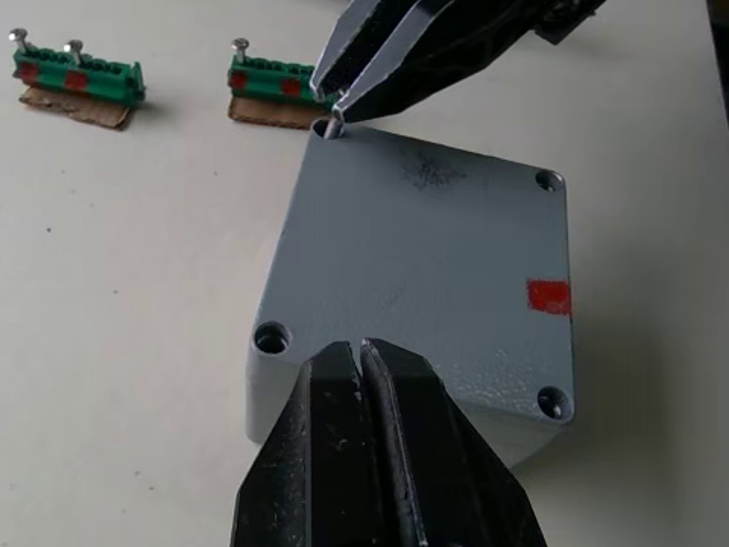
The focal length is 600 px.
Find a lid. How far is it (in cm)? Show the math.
Pixel: (421, 275)
Edge pixels: (281, 236), (569, 305)
Apparent size = sqrt((569 - 281)^2 + (305 - 236)^2) = 296 px
Actual size ≈ 7.0 cm
Distance = focal length * actual size / apparent size = 600 * 7.0 / 296 = 14.2 cm
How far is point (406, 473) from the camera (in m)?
0.064
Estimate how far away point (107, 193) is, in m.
0.216
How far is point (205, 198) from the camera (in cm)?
22.0
